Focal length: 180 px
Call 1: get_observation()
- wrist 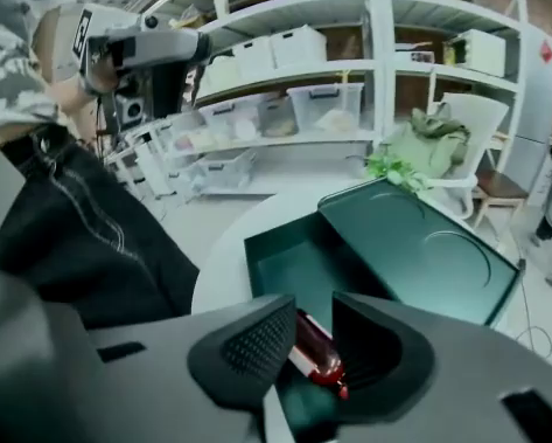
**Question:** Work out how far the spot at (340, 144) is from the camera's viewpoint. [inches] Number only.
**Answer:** 62

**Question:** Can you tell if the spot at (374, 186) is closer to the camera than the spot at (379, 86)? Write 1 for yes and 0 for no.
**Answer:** 1

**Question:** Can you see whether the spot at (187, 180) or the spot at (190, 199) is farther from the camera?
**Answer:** spot at (190, 199)

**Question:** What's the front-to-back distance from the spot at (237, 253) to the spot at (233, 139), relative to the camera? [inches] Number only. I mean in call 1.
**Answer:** 34

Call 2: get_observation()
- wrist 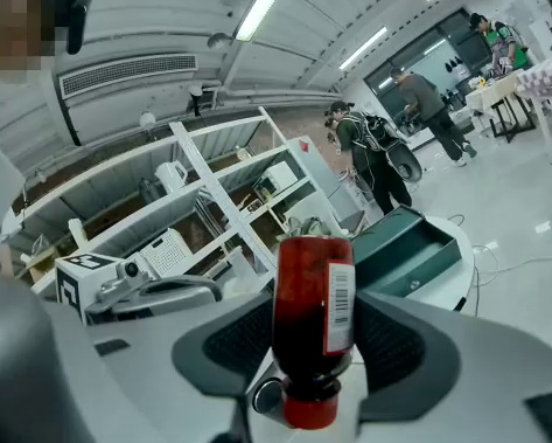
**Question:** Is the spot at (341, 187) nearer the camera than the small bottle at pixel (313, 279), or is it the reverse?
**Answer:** small bottle at pixel (313, 279)

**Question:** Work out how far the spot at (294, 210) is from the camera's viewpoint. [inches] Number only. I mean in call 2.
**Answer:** 54

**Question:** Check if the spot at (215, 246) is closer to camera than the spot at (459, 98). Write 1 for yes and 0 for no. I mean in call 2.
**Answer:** 1

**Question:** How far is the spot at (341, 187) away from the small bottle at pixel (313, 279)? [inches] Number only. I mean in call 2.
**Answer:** 90

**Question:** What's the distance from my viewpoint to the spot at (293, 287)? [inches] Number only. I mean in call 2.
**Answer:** 4

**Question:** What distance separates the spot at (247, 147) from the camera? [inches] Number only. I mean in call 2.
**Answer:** 87

